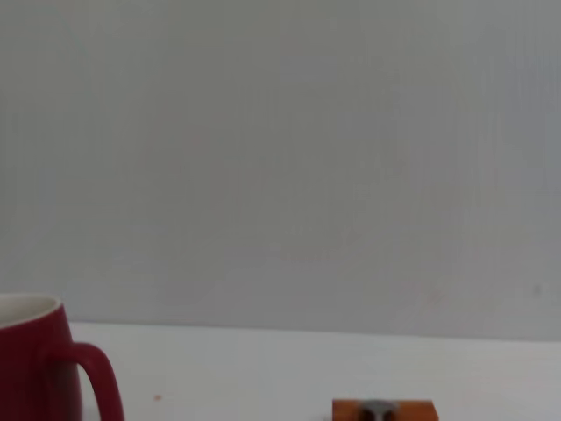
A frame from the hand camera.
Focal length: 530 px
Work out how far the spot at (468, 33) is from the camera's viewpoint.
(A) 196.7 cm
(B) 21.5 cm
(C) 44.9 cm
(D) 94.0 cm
(C)
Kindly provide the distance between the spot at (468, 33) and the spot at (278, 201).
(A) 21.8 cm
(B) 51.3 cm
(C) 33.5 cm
(A)
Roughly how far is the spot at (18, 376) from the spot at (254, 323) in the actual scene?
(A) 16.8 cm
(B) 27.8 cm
(B)
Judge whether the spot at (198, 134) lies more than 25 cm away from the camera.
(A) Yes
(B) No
(A)
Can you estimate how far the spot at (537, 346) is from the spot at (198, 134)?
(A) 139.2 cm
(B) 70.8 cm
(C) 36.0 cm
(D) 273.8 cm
(C)
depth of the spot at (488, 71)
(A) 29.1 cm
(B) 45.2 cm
(B)
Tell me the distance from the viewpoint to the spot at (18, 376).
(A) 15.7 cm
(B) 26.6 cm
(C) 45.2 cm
(B)
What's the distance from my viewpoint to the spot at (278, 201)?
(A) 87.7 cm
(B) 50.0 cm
(B)
